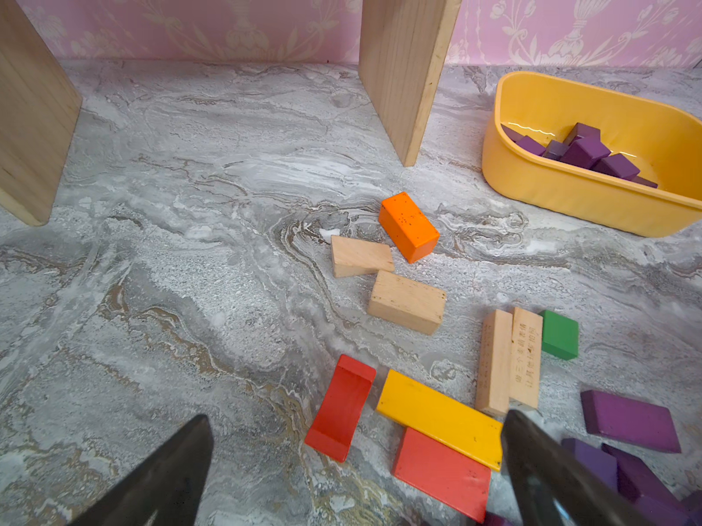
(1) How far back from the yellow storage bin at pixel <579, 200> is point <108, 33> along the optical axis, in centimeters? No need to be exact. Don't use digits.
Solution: Fourteen centimetres.
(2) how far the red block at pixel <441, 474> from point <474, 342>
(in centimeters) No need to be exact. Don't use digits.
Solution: Ten centimetres.
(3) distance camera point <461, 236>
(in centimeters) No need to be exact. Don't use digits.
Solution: Thirty-one centimetres.
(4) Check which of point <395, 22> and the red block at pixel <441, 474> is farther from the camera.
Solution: Point <395, 22>.
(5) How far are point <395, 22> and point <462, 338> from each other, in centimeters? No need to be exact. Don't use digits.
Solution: Thirty-one centimetres.
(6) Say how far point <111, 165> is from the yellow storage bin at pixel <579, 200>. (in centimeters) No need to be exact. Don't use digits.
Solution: Fifty-one centimetres.
